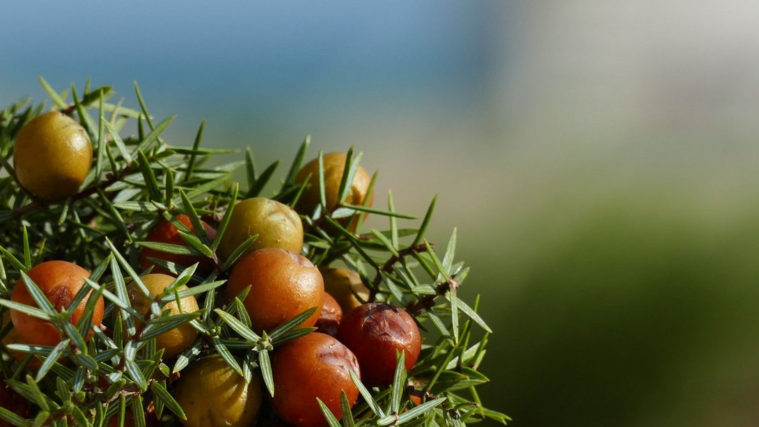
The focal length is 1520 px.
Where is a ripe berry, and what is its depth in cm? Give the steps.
Location: (313, 379)
Edges: (295, 424), (330, 337)
Size in the image = √((330 − 295)² + (424 − 337)²) = 94 px
Physical size ≈ 1.3 cm
Depth = focal length × physical size / size in the image = 1520 × 1.3 / 94 = 21.0 cm
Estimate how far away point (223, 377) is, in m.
0.216
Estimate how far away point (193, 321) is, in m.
0.211
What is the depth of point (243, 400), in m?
0.218
